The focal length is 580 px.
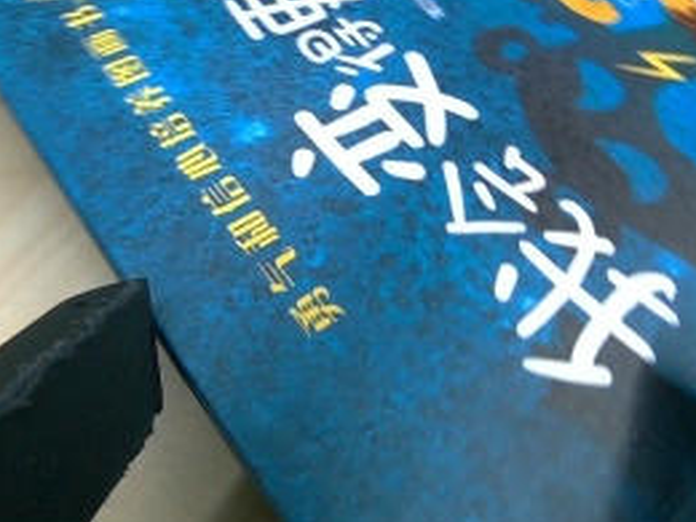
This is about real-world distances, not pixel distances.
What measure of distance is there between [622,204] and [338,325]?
0.200 ft

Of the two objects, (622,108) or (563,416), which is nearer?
(563,416)

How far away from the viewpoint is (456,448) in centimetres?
8.2

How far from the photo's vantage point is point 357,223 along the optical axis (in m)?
0.101

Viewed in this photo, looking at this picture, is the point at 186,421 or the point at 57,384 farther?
the point at 186,421

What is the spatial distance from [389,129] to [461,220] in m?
0.026

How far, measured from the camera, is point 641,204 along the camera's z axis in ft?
0.360

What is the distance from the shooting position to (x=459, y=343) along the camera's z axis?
90 mm

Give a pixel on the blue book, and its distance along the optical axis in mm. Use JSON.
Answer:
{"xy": [426, 180], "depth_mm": 107}

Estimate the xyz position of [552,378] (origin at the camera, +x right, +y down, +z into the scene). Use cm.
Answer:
(3.2, 1.8, 8.8)

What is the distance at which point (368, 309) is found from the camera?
9.3cm

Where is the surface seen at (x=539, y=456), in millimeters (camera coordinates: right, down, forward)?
(28, 28, 82)

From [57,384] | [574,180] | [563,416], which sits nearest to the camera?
[57,384]

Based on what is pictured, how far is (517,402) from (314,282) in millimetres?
37

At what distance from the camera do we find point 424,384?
8.7 cm

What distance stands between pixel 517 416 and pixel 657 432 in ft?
0.072

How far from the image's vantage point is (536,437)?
0.274 feet

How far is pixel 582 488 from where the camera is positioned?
0.264ft
